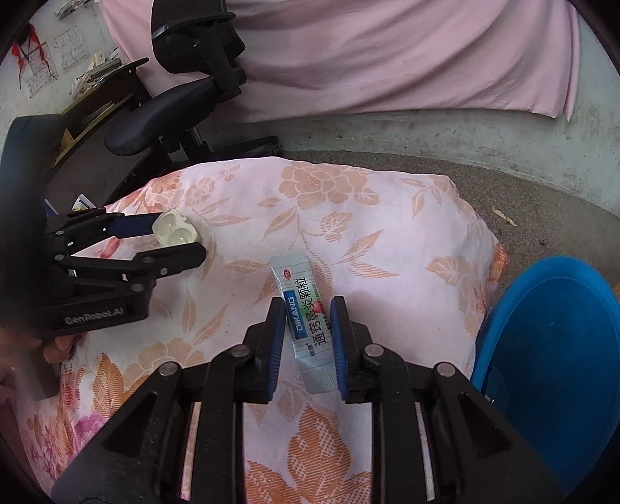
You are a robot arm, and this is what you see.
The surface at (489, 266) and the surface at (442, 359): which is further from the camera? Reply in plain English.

In this photo, of the surface at (489, 266) and the surface at (442, 359), the more distant one is the surface at (489, 266).

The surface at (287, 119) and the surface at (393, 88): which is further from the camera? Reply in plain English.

In this photo, of the surface at (287, 119) and the surface at (393, 88), the more distant one is the surface at (287, 119).

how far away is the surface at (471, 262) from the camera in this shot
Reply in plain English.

The camera is separated from the surface at (471, 262) by 13.4 cm.

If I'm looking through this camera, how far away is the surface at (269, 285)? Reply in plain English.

The surface at (269, 285) appears at a camera distance of 13.9 cm.

